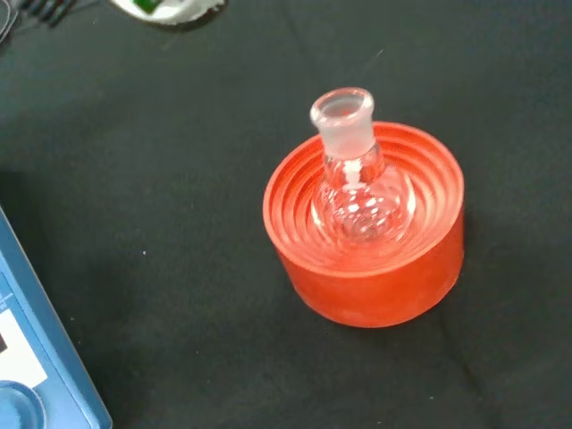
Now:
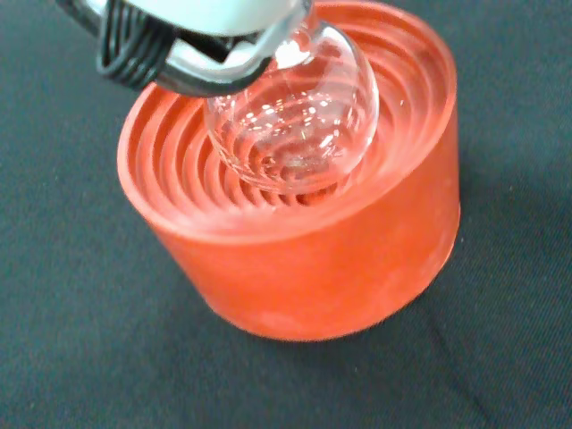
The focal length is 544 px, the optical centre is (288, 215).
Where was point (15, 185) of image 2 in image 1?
[164, 206]
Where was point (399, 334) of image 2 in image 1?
[422, 327]
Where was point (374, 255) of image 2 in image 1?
[415, 282]
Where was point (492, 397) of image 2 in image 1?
[473, 365]
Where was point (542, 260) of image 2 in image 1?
[510, 290]
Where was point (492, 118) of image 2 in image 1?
[488, 194]
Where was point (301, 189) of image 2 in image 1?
[373, 239]
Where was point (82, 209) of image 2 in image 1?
[214, 229]
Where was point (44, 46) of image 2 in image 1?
[170, 98]
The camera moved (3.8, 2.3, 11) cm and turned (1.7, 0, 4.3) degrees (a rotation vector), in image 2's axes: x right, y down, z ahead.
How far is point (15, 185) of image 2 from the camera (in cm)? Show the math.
In image 1: (164, 206)
Lens distortion: small
Without the rotation = (164, 206) rotated by (-1.7, 0, -4.3) degrees = (164, 231)
Shift in x = 164 - 15 = 149 px
Pixels from centre = 164 - 288 = -124 px
Depth = (focal length × move right - pixels from centre × move ahead) / shift = (544 × 3.8 - (-124) × 11) / 149 = (2067.2 - (-1364)) / 149 = 3431.2 / 149 = 23.0 cm
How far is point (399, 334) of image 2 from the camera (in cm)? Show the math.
In image 1: (422, 327)
Lens distortion: small
Without the rotation = (422, 327) rotated by (-1.7, 0, -4.3) degrees = (432, 333)
Shift in x = 432 - 399 = 33 px
Pixels from centre = 432 - 288 = 144 px
Depth = (focal length × move right - pixels from centre × move ahead) / shift = (544 × 3.8 - 144 × 11) / 33 = (2067.2 - 1584) / 33 = 483.2 / 33 = 14.6 cm
